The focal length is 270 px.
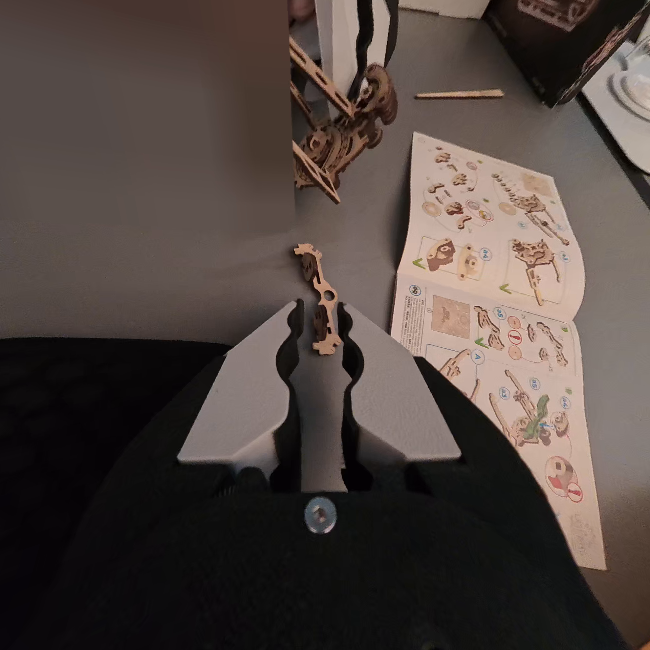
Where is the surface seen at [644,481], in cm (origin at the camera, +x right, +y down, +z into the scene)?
(20.5, 10.0, 17.5)

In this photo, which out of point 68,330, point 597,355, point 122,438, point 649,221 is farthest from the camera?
point 649,221

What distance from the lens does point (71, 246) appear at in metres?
0.161

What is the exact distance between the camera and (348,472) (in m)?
0.147

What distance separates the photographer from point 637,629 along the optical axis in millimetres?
147

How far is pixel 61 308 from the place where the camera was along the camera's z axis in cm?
14.9

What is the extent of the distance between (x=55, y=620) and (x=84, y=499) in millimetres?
91

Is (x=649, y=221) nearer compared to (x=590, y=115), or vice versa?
(x=649, y=221)

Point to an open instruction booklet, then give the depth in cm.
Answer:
(492, 334), 18.8 cm

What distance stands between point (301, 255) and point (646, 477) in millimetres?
267

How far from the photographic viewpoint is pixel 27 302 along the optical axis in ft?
0.483

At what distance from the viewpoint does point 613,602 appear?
14.9 cm

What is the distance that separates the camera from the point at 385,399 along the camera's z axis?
78 mm

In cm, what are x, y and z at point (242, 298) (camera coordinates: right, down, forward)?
(-5.1, -1.7, 16.9)

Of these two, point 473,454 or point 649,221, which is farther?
point 649,221

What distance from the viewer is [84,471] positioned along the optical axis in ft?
0.368

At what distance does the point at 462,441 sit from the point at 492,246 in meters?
0.182

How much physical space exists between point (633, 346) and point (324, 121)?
10.97 inches
